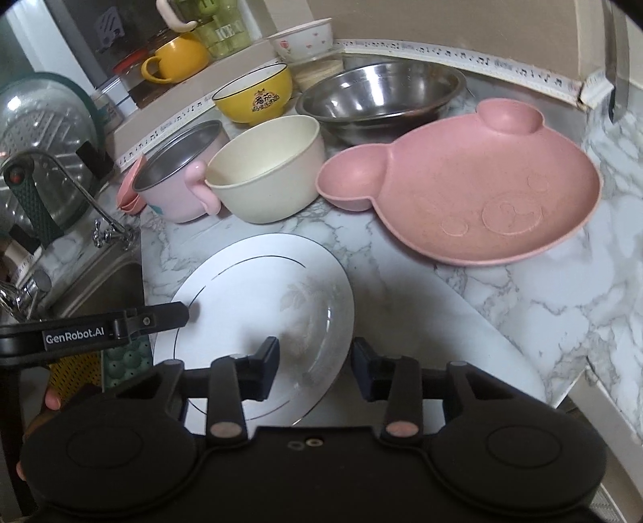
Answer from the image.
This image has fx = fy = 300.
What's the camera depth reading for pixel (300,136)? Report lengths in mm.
274 mm
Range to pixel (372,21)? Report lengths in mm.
325 mm
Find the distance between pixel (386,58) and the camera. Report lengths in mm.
349 mm
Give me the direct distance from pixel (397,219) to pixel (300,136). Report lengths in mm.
143 mm
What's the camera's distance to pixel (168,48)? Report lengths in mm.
358 mm
